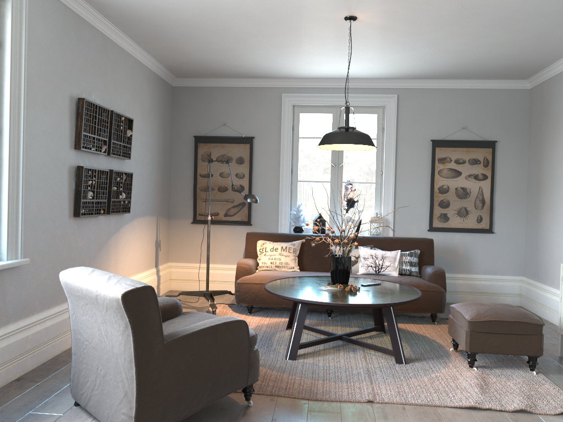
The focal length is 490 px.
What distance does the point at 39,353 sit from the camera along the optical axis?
3.44 metres

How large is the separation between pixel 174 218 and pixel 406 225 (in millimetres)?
2964

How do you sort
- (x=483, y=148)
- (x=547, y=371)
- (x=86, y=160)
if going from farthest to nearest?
(x=483, y=148) → (x=86, y=160) → (x=547, y=371)

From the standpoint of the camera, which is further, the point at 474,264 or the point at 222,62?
the point at 474,264

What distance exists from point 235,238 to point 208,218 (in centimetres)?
113

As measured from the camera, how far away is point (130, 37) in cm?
469

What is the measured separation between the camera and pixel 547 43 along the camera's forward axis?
178 inches

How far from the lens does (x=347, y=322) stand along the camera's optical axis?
4848 millimetres

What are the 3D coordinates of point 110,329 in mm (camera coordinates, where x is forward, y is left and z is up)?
(2389, 836, -596)

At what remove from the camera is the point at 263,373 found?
3.36 m

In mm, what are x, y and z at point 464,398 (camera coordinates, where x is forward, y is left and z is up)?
(2989, -1121, -1170)

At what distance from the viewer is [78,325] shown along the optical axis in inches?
106

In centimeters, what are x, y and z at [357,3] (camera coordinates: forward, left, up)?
(375, -59, 157)

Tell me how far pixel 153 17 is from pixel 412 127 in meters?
3.39

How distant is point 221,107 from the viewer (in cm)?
628

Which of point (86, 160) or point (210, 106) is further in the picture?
point (210, 106)

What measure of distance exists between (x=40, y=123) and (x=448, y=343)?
370 centimetres

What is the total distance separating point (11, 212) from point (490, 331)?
335 centimetres

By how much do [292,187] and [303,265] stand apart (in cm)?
118

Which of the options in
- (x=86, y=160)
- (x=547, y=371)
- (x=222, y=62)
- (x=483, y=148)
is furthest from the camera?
(x=483, y=148)

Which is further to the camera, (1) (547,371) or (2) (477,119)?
(2) (477,119)

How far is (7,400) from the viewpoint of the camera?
112 inches

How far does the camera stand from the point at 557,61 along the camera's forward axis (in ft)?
16.7
